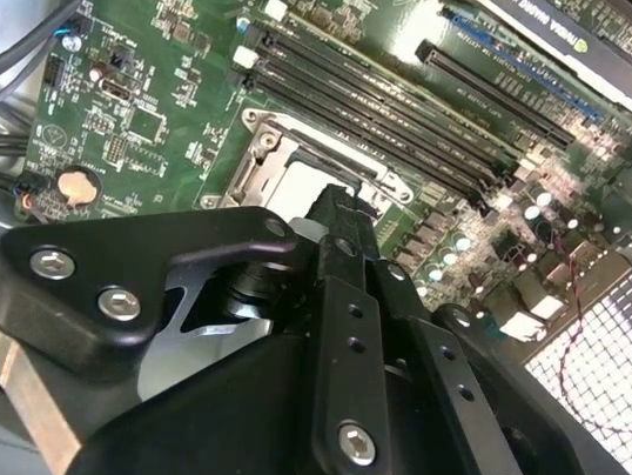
what is distance of the socket at pixel (x=289, y=173) to the camera
No need to be exact.

The range from the camera to the socket at pixel (x=289, y=173) is 243 mm.

Say the depth of point (x=2, y=171). No need to be exact.

The distance between the lens and point (x=2, y=171) is 266 mm.

Which is at less depth: point (x=583, y=300) or point (x=284, y=245)?

In the depth comparison of point (x=583, y=300) and point (x=284, y=245), the closer one is point (x=284, y=245).

How far back from the lens is point (x=289, y=188)? No need to be exact.

Along the camera's viewing axis, point (x=289, y=188) is 248 mm out.

whether point (x=592, y=423) is farther from the viewer than point (x=417, y=376)
Write 1 for yes and 0 for no.

1

Estimate the camera's range to point (x=407, y=340). No need to be exact.

The scene depth at point (x=407, y=340) is 98 mm.

Distance between the socket at pixel (x=289, y=173) and point (x=284, y=245) please
No need to be exact.

The direct distance between the socket at pixel (x=289, y=173) and point (x=284, y=245) works out to 139 mm.

Not the pixel distance, the real one: how far is point (x=583, y=300) from point (x=592, y=423)? No need to be exact.

In the real scene, point (x=583, y=300) and point (x=592, y=423) are separated by 68 mm, point to point.

